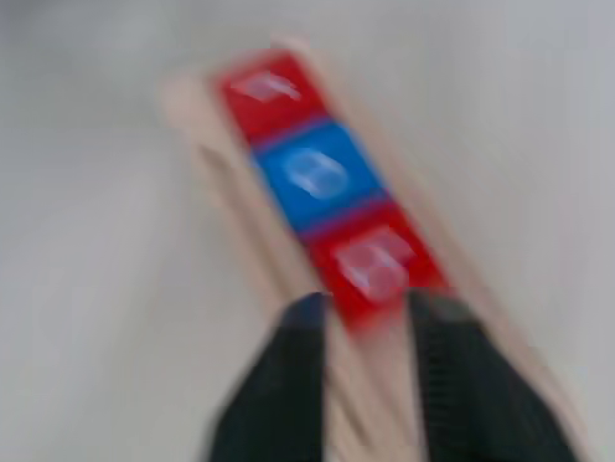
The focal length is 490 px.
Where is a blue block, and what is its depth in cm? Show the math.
Pixel: (320, 176)
Edge pixels: (276, 197), (362, 153)
Size in pixels = sqrt((362 - 276)^2 + (197 - 153)^2) = 97 px
True size ≈ 3.0 cm
Depth = focal length * true size / size in pixels = 490 * 3.0 / 97 = 15.2 cm
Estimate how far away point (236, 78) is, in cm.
16.9
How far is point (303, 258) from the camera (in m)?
0.143
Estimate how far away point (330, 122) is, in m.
0.159
